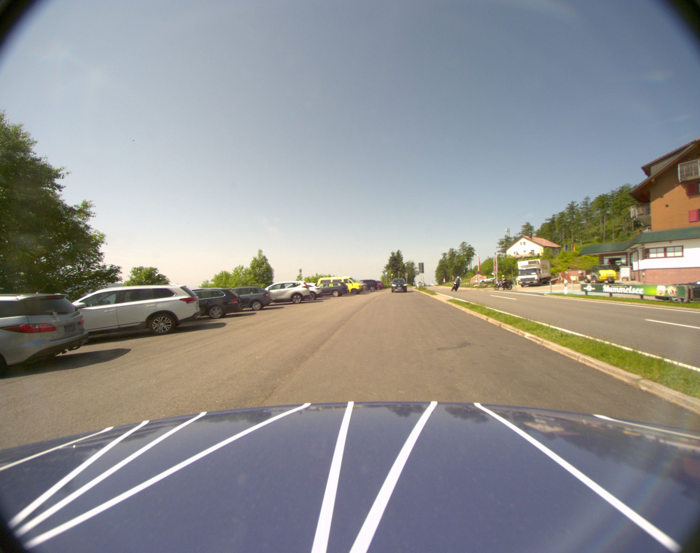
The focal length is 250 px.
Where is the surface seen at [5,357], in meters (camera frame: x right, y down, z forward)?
(-6.36, 1.45, 4.52)

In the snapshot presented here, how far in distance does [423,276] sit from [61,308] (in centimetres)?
2661

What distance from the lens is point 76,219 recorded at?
11.4 m

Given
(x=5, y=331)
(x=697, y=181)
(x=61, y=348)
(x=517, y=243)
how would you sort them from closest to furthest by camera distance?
(x=5, y=331) → (x=61, y=348) → (x=697, y=181) → (x=517, y=243)

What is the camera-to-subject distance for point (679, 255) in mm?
26617

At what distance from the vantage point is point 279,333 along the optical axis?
26.3 feet

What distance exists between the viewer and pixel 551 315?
976 cm

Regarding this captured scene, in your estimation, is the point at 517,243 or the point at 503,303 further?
the point at 517,243

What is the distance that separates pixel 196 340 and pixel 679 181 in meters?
46.7

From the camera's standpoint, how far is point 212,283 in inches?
1005

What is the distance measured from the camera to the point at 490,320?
841 centimetres

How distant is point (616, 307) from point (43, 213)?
82.2 feet

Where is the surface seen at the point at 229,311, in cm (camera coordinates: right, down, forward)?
(-577, 151, 1166)

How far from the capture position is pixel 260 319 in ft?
36.9

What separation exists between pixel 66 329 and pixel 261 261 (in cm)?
1983

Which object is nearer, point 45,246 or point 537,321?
point 537,321

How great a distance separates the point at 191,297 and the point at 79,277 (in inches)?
423

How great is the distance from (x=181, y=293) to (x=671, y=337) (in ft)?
46.1

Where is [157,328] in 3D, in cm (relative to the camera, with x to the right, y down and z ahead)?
(-630, 159, 799)

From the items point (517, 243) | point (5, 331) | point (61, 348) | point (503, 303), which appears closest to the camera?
point (5, 331)

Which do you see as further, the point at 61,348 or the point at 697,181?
the point at 697,181

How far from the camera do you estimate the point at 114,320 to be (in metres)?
7.52

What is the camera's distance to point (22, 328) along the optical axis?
4.69m
